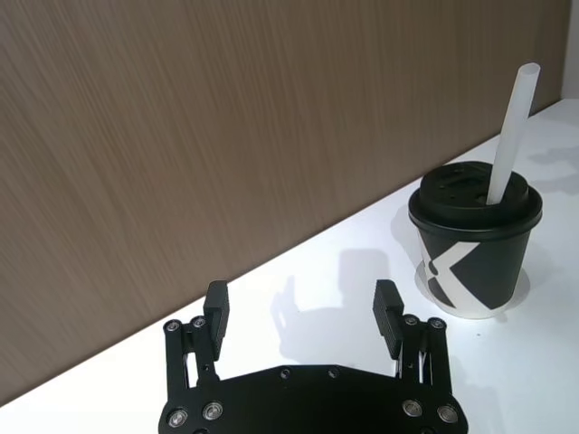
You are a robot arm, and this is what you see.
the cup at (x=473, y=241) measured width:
8.1 cm.
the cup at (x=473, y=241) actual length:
12.0 cm.
